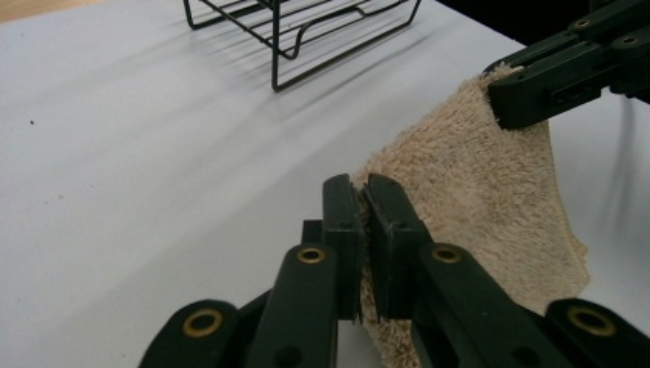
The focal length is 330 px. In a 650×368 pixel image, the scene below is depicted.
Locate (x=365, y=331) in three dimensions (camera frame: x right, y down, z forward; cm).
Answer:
(1.9, 7.1, 15.9)

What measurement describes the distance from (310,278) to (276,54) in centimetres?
19.5

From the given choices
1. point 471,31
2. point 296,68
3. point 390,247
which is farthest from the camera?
point 471,31

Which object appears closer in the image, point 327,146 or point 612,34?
point 612,34

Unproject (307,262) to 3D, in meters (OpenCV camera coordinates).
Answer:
(-0.004, 0.016, 0.069)

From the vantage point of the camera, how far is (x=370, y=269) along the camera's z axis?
91 mm

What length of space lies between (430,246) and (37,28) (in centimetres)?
33.2

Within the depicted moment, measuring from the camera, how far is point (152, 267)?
16.1 centimetres

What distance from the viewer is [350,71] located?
0.947 feet

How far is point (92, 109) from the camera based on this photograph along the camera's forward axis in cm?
21.5

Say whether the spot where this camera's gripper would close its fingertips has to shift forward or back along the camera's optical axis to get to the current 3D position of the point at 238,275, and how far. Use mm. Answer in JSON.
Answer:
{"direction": "forward", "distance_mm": 52}

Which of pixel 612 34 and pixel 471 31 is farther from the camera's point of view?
pixel 471 31

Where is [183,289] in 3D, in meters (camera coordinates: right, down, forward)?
(-0.068, 0.050, 0.157)

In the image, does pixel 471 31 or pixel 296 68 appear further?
pixel 471 31

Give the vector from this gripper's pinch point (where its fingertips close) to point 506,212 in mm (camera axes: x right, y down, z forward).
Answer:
(66, 4, 25)

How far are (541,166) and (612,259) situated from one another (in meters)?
0.124

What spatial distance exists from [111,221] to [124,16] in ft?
0.678

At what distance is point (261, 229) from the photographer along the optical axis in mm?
183

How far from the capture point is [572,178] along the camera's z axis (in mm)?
248

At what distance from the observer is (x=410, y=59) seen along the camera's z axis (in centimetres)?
31.6

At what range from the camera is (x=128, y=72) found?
24.1 cm

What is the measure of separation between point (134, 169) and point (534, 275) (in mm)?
211

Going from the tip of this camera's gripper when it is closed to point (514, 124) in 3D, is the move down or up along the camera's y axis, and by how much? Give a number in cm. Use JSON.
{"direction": "up", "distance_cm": 3.2}

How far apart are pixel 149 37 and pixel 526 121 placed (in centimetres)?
28.0

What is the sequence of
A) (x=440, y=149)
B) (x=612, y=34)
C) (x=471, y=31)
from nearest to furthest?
(x=440, y=149) → (x=612, y=34) → (x=471, y=31)

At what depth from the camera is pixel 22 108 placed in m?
0.206

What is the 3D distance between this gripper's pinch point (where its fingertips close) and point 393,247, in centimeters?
4.0
